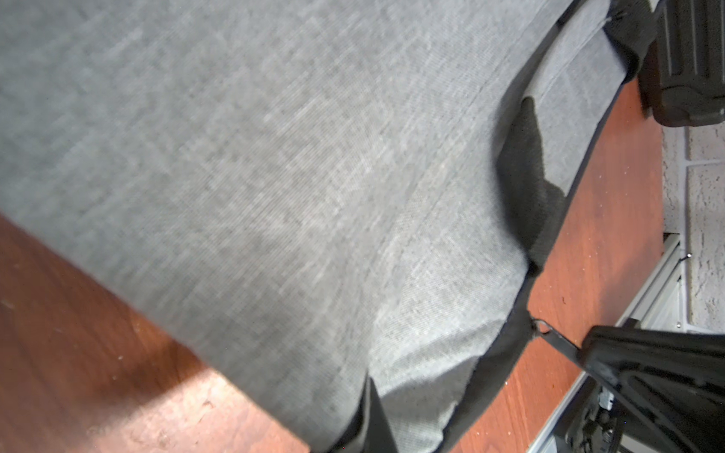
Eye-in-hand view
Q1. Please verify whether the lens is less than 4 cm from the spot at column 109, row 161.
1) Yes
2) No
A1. 2

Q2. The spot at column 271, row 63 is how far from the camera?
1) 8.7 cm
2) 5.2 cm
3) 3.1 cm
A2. 1

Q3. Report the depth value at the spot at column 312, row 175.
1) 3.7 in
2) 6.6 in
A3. 1

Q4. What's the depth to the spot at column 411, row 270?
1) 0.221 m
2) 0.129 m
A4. 2

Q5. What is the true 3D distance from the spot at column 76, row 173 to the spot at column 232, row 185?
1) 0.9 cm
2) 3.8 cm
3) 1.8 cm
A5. 2

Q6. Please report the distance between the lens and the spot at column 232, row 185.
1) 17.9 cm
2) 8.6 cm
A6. 2

